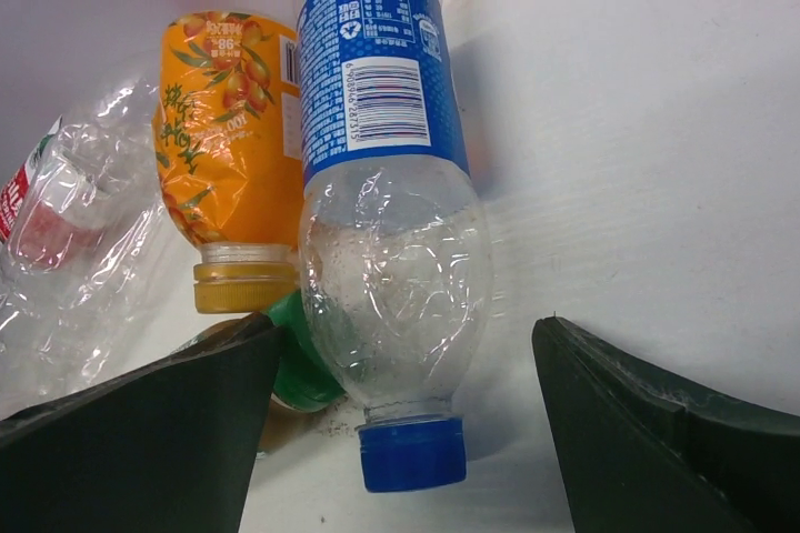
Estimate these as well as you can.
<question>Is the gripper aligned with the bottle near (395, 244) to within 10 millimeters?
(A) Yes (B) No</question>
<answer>B</answer>
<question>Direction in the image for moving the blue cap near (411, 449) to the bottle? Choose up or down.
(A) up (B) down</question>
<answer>A</answer>
